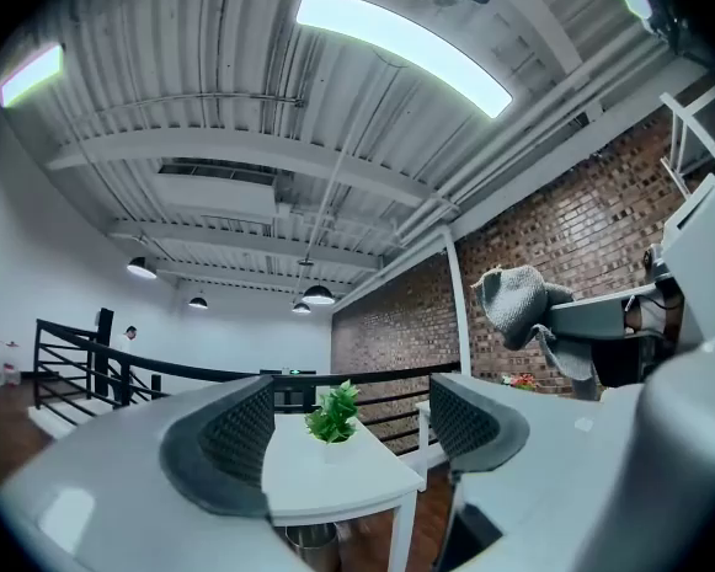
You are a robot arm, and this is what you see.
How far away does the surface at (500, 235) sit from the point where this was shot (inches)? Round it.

Roughly 62 inches.

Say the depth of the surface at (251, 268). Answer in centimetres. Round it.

Roughly 459 centimetres.

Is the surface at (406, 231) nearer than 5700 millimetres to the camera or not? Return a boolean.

True

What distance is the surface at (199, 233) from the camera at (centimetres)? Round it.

Roughly 264 centimetres.

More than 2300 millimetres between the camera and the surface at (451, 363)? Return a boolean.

False

